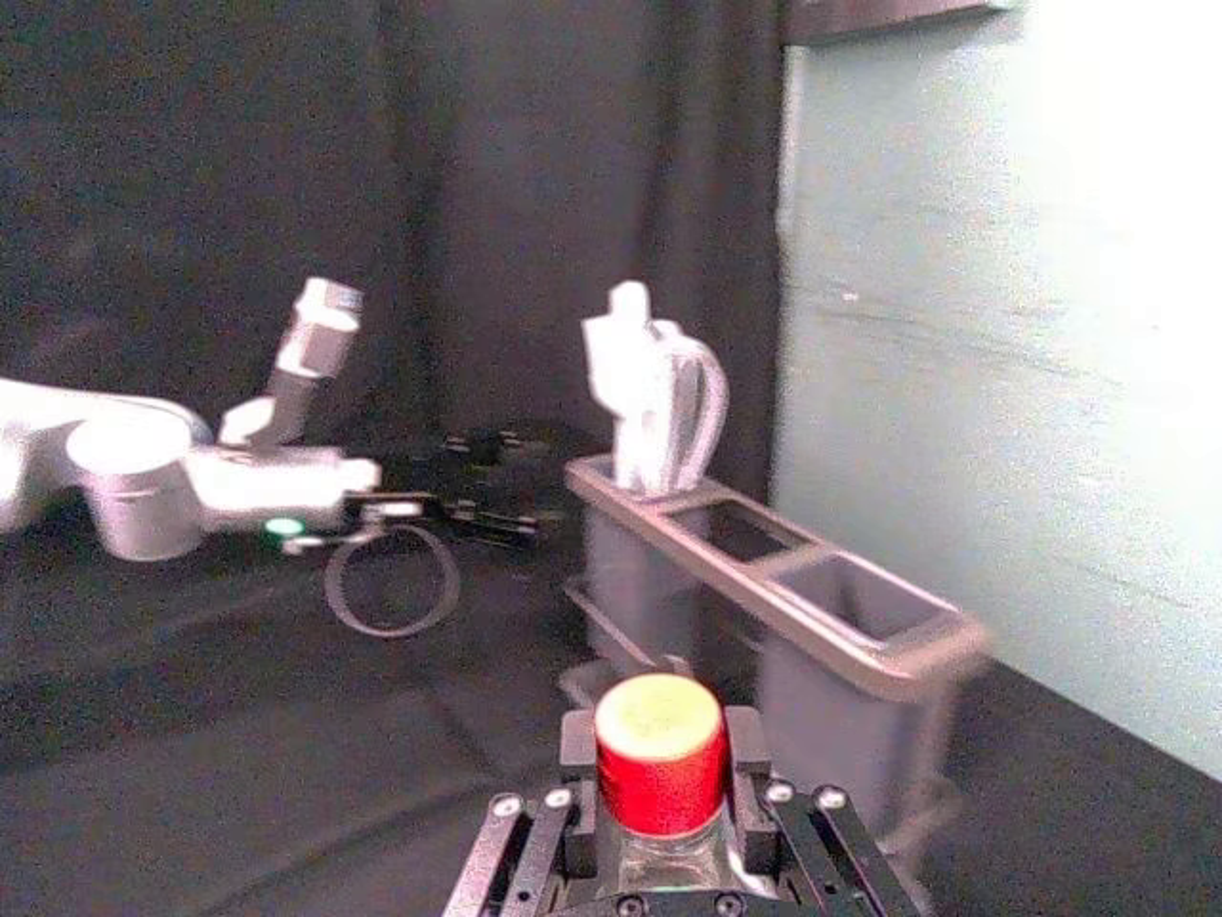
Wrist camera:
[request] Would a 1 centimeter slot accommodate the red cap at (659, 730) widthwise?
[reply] nope
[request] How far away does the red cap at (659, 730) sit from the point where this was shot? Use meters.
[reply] About 0.156 meters from the camera.
